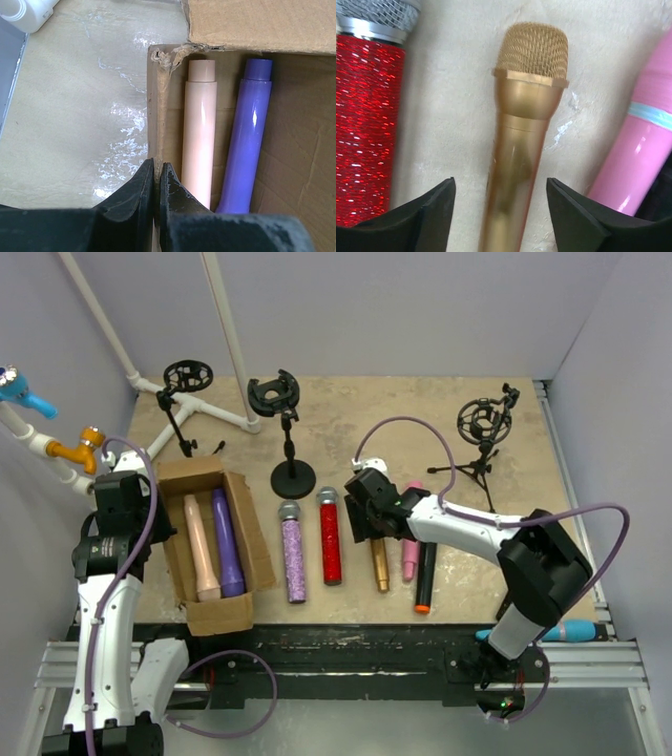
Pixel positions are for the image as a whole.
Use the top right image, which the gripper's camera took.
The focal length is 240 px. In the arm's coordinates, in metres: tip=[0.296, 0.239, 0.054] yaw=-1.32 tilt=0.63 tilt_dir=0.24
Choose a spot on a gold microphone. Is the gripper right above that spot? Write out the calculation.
Gold microphone: pixel (526, 127)
Spot straight below the gripper: (501, 180)
Offset right in the image ≈ 0.015 m
Offset up in the image ≈ 0.034 m
Image right, in the arm's axes = (cos(yaw), sin(yaw)) = (cos(-1.32), sin(-1.32)) = (0.248, -0.969)
Image up, in the arm's axes = (-sin(yaw), cos(yaw)) = (0.969, 0.248)
Move = offset right · image right + offset up · image up = 0.015 · (0.248, -0.969) + 0.034 · (0.969, 0.248) = (0.037, -0.006) m
Goal = tip + move = (0.296, 0.239) + (0.037, -0.006) = (0.333, 0.233) m
Distance to move = √(0.037² + (-0.006)²) = 0.037 m
Lined up (within 0.02 m)? 0.037 ≥ 0.02, so no
